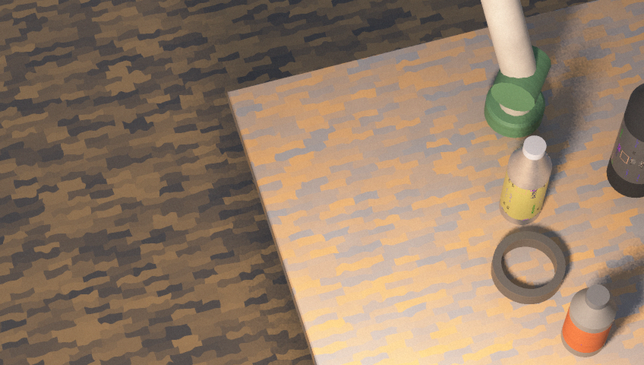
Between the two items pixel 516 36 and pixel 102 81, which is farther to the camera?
pixel 102 81

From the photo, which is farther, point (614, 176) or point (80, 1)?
point (80, 1)

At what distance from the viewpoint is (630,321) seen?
95.90 inches

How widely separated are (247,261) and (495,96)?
0.809m

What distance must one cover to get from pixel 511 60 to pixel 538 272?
29.3cm

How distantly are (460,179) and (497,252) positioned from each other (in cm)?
13.5

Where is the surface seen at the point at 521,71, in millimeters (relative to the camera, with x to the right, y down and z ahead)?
(272, -152, 2456)

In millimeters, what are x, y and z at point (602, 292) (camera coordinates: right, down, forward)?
(360, 141, 2311)

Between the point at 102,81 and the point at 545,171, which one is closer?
the point at 545,171

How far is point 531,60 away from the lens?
2455mm

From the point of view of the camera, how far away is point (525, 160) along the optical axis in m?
2.382

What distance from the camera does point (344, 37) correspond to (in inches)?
134.13

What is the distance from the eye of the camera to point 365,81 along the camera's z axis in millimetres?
2612

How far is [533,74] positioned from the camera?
247.5cm

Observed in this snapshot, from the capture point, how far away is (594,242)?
8.179 feet

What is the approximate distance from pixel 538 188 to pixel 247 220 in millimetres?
907

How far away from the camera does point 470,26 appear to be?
3.425 metres
